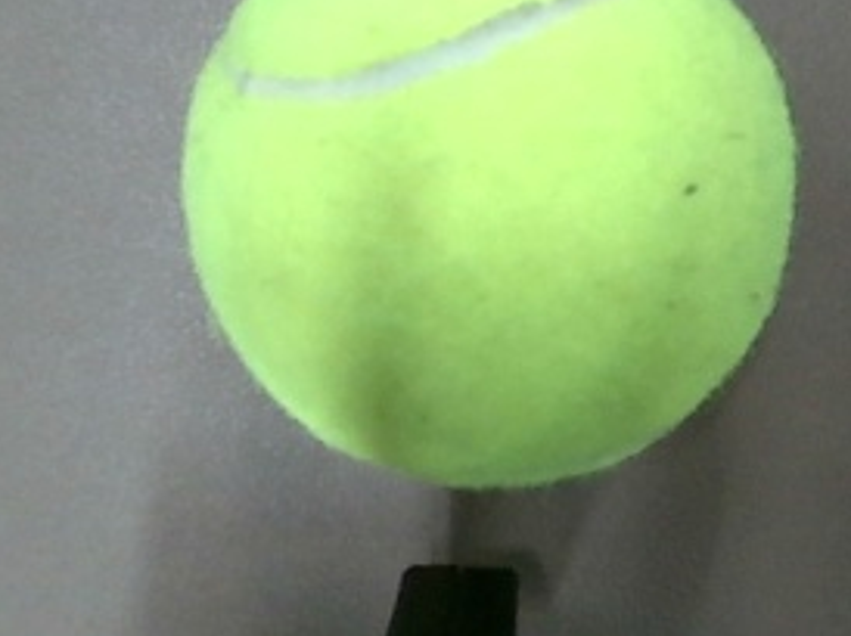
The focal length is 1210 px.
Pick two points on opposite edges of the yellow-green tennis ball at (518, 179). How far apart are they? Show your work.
Actual size ~ 6.2 cm
Edges: (184, 179), (793, 179)
Size in the image = 793 - 184 = 609 px
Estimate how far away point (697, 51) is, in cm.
11.5
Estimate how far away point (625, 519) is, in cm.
16.8
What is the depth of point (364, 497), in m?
0.168
